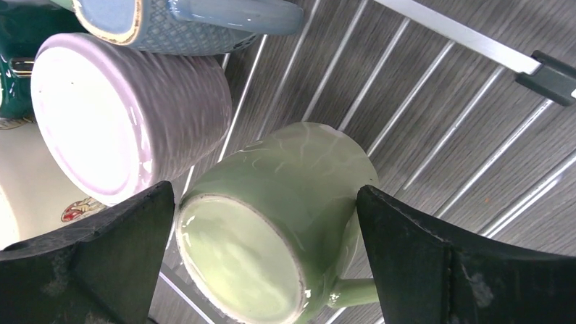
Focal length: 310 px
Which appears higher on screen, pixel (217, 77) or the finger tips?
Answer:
pixel (217, 77)
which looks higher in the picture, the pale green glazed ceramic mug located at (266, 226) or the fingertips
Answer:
the fingertips
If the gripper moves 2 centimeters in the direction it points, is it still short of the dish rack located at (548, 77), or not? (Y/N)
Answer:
N
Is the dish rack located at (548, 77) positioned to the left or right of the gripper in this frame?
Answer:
right
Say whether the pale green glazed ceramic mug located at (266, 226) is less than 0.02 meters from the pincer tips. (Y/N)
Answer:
N
